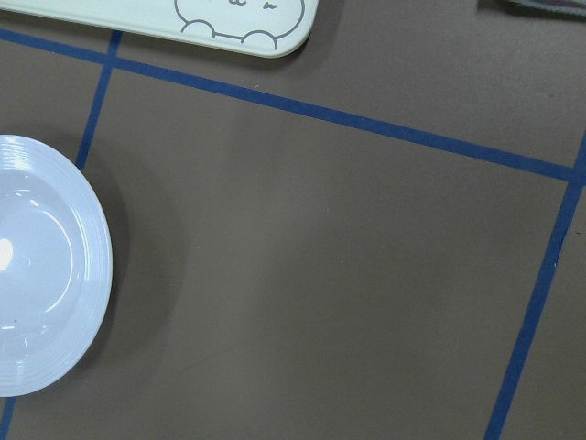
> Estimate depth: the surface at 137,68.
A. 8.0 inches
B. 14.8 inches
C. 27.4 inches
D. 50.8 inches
B
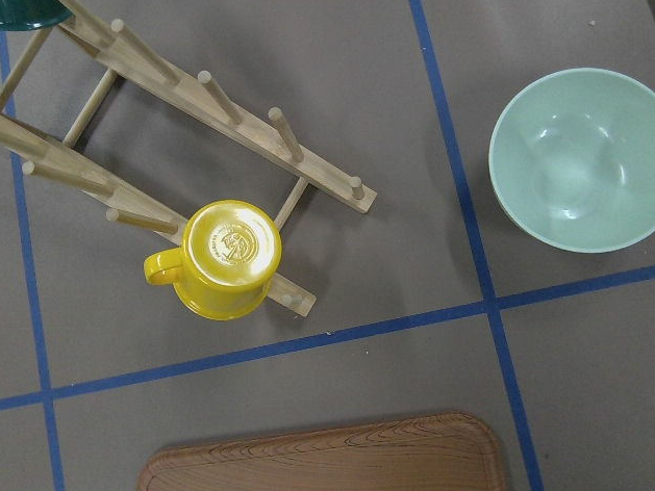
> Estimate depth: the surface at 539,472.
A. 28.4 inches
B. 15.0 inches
B
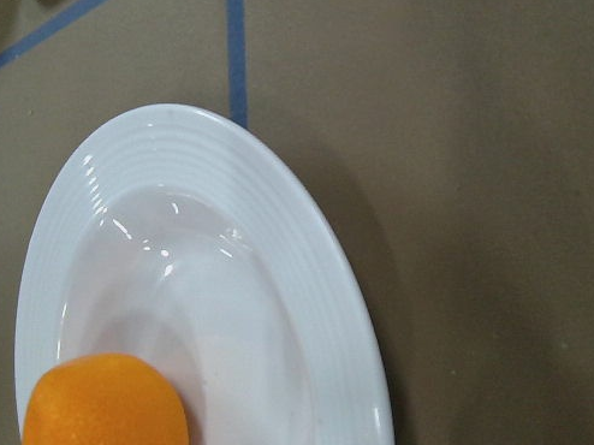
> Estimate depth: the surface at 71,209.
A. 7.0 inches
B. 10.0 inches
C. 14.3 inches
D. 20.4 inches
B
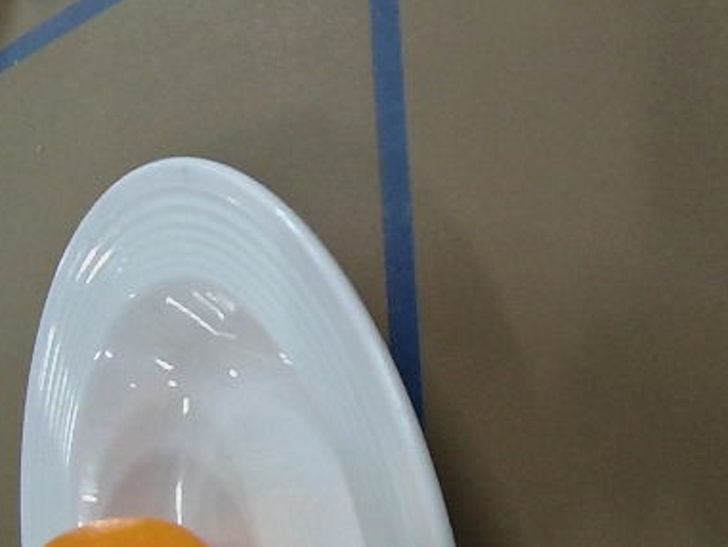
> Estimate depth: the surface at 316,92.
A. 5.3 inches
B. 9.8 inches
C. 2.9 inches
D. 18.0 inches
B
